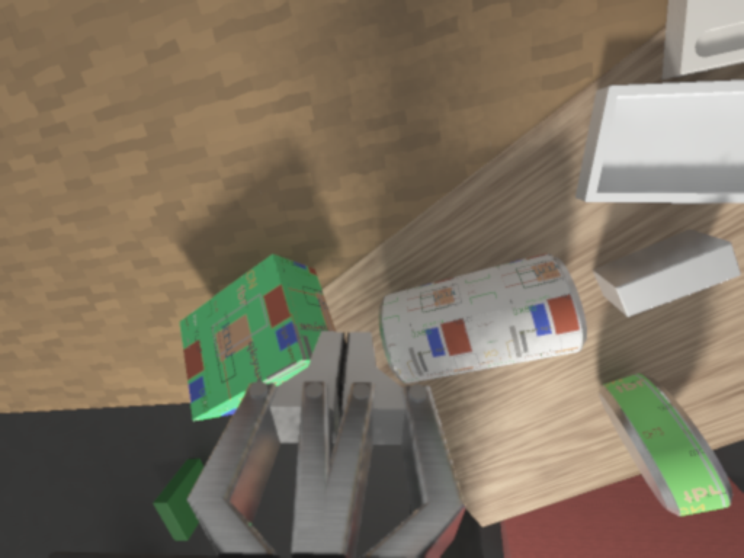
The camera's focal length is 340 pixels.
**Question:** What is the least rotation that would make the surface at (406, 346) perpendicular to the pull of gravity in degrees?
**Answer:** approx. 17°

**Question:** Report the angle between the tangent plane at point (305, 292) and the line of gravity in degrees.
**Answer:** approx. 0°

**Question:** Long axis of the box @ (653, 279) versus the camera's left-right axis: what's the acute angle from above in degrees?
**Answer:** approx. 31°

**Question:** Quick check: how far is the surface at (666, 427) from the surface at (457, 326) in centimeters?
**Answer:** approx. 14.1 centimetres

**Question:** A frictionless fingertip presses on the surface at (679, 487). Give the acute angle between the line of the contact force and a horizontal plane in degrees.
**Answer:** approx. 78°

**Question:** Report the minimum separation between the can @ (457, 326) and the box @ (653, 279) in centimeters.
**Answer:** approx. 2.8 centimetres

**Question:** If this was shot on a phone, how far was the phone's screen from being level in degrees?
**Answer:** approx. 23°

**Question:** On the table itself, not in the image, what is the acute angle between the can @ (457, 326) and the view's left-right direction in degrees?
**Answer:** approx. 20°

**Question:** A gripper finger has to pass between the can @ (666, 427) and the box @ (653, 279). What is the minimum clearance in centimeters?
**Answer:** approx. 5.3 centimetres

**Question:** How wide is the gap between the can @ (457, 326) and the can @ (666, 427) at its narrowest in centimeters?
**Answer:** approx. 4.9 centimetres

